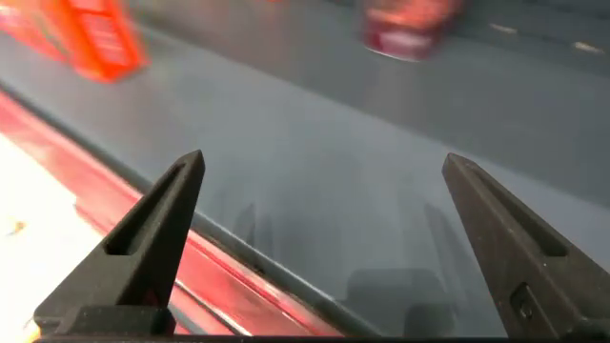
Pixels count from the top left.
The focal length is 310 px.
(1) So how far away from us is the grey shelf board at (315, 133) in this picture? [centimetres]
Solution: 19.3cm or so.
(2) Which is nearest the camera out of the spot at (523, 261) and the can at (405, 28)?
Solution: Closer: the spot at (523, 261)
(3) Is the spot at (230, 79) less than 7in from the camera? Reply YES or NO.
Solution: NO
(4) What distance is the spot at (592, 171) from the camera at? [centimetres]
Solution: Depth: 17.2cm.
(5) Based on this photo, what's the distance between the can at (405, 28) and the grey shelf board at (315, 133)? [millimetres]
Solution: I'd say 117mm.
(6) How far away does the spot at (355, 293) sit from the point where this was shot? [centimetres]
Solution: The depth is 13.4cm.
